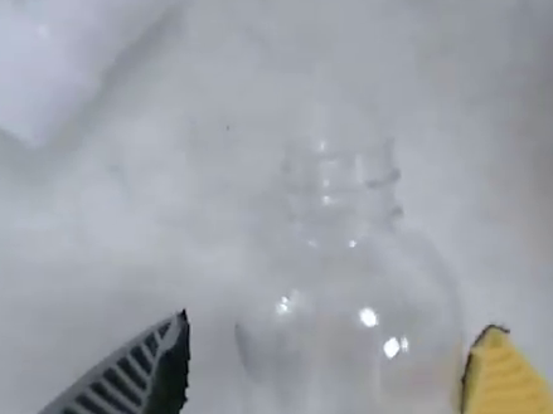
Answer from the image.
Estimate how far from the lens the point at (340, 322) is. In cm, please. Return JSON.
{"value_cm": 12.6}
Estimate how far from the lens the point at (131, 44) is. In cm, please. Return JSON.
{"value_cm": 11.9}
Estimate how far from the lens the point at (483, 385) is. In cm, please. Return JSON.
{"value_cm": 10.6}
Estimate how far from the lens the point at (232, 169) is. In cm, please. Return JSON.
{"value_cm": 12.6}
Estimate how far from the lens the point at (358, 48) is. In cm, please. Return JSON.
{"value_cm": 11.9}
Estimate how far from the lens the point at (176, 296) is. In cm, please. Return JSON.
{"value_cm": 13.4}
